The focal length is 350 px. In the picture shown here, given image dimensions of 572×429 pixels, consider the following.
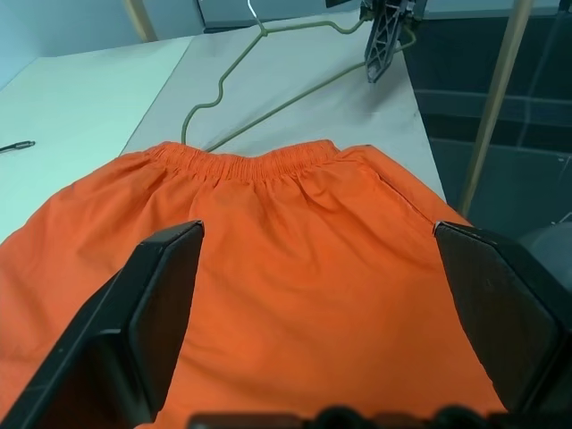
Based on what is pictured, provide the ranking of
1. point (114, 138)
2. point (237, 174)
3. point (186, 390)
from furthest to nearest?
point (114, 138) → point (237, 174) → point (186, 390)

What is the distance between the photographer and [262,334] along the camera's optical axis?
23.9cm

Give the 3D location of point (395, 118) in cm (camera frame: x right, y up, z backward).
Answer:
(12.9, 11.3, -40.5)

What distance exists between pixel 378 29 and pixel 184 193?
0.859ft

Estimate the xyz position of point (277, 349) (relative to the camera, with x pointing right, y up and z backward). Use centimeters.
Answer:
(-0.4, -8.7, -23.1)

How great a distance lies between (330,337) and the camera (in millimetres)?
232

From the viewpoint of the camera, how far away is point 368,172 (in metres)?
0.299

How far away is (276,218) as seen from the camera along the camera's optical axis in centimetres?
30.2

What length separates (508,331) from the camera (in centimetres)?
7.2

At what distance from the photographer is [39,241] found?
31.2cm

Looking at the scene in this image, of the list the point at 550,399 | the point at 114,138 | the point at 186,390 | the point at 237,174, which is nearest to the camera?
the point at 550,399

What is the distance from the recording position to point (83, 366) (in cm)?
5.8

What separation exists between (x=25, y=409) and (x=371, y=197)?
26.6cm

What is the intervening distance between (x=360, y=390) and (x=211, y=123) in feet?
1.230

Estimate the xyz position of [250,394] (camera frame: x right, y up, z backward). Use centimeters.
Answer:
(-2.0, -10.6, -21.0)

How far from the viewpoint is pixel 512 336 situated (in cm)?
7.1

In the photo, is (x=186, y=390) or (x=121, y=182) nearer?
(x=186, y=390)

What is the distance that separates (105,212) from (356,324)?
0.239 metres

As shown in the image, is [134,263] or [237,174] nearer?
[134,263]

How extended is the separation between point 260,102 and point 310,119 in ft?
0.289

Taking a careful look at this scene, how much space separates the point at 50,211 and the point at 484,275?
1.170ft

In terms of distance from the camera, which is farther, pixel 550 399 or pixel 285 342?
pixel 285 342

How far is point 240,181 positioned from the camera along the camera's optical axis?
34.3cm
